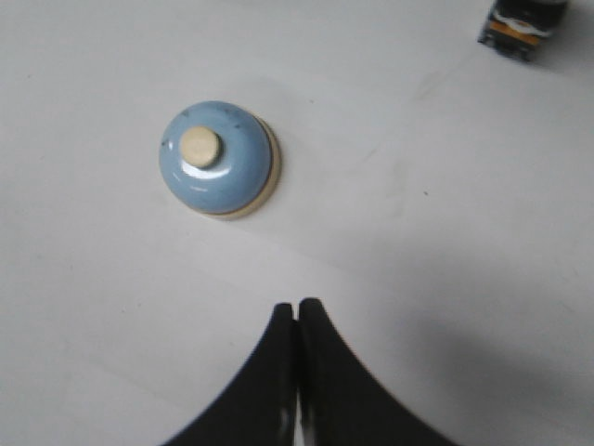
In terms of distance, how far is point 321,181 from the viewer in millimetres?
259

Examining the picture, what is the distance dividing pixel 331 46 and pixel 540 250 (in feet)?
0.523

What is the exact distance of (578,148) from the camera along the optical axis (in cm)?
24.4

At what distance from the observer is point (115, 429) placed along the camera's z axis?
25.9 centimetres

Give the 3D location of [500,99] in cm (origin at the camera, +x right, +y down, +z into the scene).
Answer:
(11.3, -6.1, 25.1)

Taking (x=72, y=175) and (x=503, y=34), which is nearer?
(x=503, y=34)

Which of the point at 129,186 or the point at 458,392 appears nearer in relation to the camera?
the point at 458,392

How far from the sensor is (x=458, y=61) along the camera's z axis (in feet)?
0.840

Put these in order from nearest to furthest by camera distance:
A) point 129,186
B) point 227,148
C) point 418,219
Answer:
point 227,148
point 418,219
point 129,186

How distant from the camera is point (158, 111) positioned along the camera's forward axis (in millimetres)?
275

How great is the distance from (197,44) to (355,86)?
0.323 feet

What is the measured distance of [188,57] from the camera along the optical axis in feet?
0.905

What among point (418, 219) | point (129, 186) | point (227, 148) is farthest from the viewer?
point (129, 186)

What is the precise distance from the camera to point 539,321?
0.238 m

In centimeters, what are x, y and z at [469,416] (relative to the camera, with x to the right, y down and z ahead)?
(9.0, 10.5, 23.8)

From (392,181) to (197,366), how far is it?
0.492 feet

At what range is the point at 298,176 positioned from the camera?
0.261 metres

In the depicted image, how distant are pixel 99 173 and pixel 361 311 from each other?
173mm

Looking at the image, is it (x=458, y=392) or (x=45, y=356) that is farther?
(x=45, y=356)

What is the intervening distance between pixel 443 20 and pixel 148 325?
0.786 ft

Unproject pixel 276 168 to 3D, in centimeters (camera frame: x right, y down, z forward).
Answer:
(-1.0, -2.4, 25.6)

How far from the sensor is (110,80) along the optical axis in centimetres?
28.1

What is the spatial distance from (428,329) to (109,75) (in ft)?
0.780
